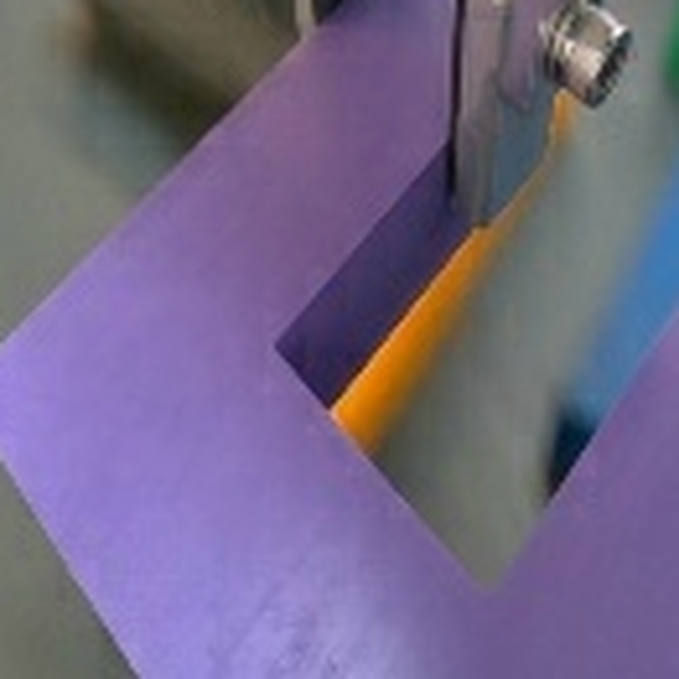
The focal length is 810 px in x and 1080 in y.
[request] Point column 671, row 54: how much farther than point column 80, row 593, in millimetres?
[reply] 54
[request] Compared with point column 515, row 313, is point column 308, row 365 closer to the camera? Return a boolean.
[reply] true
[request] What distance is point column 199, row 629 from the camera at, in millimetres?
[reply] 110
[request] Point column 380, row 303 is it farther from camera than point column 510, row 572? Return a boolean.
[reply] true
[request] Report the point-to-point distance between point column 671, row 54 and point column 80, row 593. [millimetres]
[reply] 246
